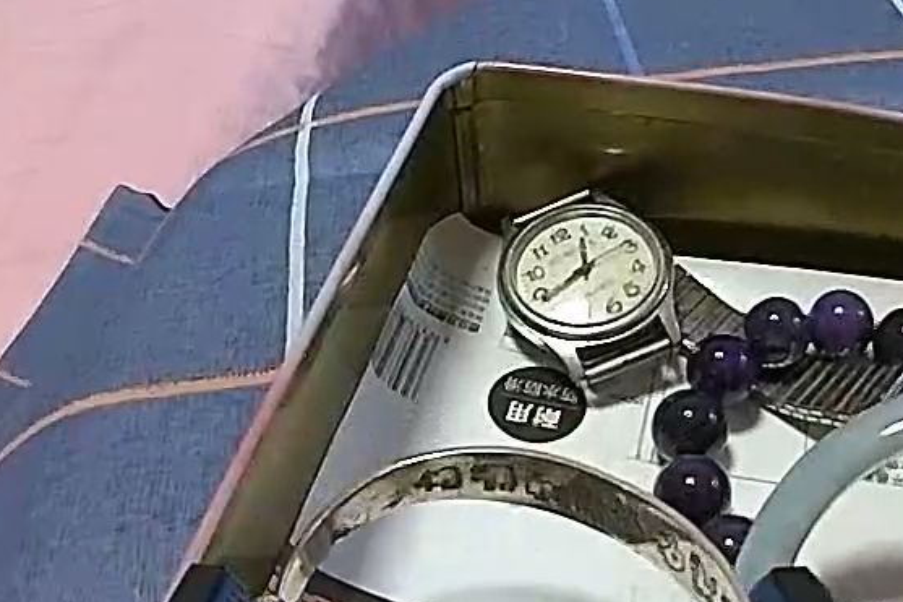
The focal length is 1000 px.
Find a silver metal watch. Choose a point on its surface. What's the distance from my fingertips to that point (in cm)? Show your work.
Where the fingertips would meet: pixel (491, 590), depth ≈ 13.1 cm
Silver metal watch: pixel (586, 273), depth ≈ 19.6 cm
Forward = object depth - fingertip depth = 19.6 - 13.1 = 6.5 cm
Right of the fingertips ≈ 1.8 cm
Down from the fingertips ≈ -4.6 cm
Total distance = √(forward² + right² + down²) = √(6.5² + 1.8² + (-4.6)²) = 8.2 cm
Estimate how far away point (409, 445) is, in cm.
18.2
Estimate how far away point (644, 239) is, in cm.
19.9
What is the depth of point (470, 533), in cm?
17.0
